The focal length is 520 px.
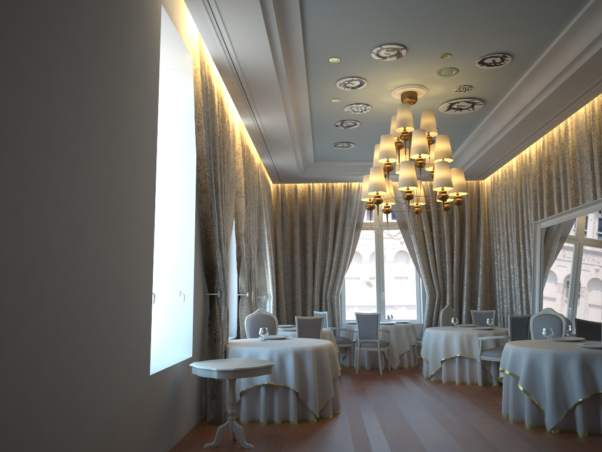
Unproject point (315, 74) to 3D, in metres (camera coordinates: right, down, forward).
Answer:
(0.19, -2.01, 6.91)

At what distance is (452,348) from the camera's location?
8.50 m

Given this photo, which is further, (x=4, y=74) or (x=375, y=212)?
(x=375, y=212)

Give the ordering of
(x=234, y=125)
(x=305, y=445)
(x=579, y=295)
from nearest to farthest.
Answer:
(x=305, y=445) < (x=579, y=295) < (x=234, y=125)

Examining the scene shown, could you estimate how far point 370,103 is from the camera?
7.97 m

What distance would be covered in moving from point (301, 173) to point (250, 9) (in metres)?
6.79

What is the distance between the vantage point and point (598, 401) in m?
5.30

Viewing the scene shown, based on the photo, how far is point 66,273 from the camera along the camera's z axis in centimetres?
295

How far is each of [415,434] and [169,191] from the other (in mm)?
3719

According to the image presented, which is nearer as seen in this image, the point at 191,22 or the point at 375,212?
the point at 191,22

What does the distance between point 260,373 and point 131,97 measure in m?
2.69

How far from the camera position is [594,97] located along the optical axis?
23.3ft

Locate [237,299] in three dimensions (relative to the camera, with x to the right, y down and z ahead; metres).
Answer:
(-1.05, 1.20, 8.56)

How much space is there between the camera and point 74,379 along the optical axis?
3033mm

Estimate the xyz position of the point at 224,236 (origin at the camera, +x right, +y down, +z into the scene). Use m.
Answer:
(-0.94, 0.13, 6.47)

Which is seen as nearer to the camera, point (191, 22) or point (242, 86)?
point (191, 22)

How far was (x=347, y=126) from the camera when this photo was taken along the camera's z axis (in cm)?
902

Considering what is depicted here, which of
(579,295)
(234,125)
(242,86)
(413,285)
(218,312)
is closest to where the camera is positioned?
(218,312)

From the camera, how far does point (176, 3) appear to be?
5222 mm

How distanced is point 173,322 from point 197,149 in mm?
1951

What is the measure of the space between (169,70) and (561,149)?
20.3ft

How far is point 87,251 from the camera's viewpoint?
3220 mm

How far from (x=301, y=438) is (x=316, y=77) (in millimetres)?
4493
